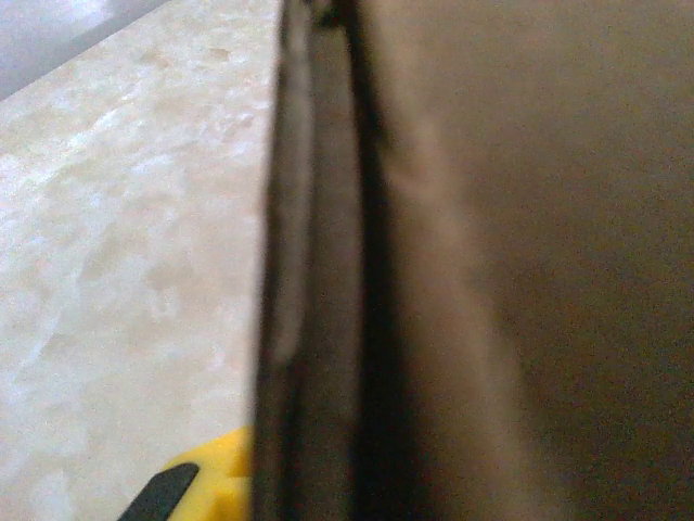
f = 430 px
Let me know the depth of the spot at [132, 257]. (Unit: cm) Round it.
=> 20 cm
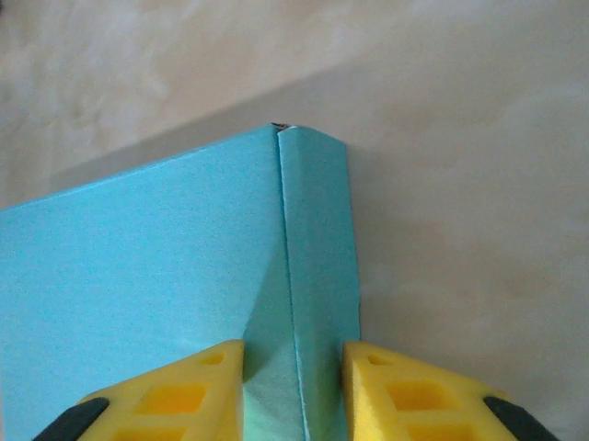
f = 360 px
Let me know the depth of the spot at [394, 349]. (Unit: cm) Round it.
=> 10 cm
